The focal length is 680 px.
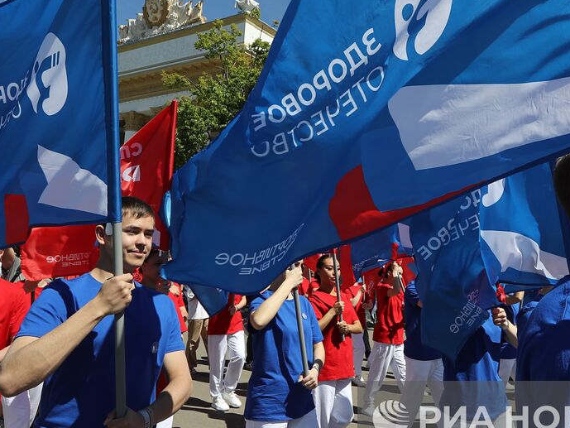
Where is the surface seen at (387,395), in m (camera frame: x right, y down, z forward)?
(1.63, 2.84, 10.76)

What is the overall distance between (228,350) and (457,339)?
234 inches

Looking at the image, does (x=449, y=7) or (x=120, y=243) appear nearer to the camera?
(x=449, y=7)

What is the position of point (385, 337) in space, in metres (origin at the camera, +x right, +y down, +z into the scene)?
(1.42, 1.71, 9.51)

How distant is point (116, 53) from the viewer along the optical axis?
3.23m

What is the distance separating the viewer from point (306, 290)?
6822 millimetres

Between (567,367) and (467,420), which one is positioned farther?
(467,420)

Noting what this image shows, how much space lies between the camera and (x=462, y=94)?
217 centimetres

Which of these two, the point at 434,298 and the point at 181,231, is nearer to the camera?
the point at 181,231

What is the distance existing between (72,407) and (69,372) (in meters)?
0.15

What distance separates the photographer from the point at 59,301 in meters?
3.18

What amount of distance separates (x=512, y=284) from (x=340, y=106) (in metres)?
3.26

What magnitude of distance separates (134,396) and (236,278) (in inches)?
29.1

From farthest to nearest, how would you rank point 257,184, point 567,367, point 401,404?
point 401,404, point 257,184, point 567,367

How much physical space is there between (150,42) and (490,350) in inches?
1883

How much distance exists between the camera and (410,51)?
2.30 meters

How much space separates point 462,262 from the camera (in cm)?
460

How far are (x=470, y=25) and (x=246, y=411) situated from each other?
3.62 m

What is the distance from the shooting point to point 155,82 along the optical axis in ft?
160

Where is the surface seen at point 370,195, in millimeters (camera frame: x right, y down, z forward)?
(302, -65, 2388)

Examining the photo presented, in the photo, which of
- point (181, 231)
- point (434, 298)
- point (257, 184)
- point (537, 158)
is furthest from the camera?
point (434, 298)

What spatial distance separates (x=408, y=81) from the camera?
7.54 feet

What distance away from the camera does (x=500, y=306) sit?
6.30 meters
